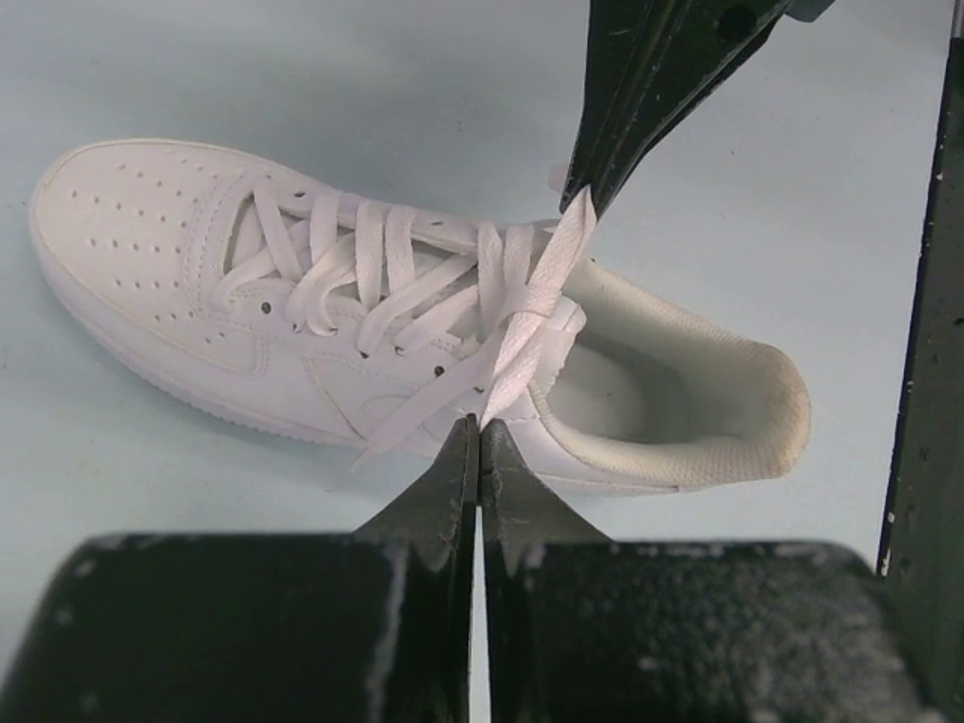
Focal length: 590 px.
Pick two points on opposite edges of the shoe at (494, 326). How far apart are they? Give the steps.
True size ≈ 26.3 cm
Edges: (39, 257), (797, 373)
Apparent size = √((797 - 39)² + (373 - 257)²) = 767 px
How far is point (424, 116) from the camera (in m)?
0.289
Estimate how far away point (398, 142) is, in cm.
28.4
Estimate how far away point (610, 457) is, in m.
0.199
